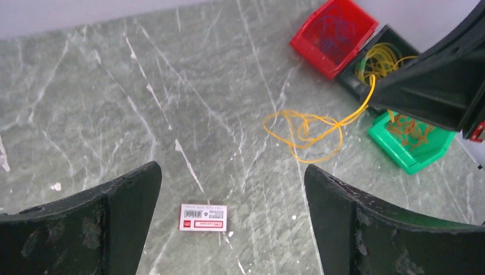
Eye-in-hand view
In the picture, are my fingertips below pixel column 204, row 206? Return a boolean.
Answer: false
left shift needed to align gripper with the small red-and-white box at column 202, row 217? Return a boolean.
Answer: true
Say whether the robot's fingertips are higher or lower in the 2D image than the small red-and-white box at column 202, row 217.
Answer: higher
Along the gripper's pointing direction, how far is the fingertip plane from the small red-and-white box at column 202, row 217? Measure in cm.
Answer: 5.9 cm
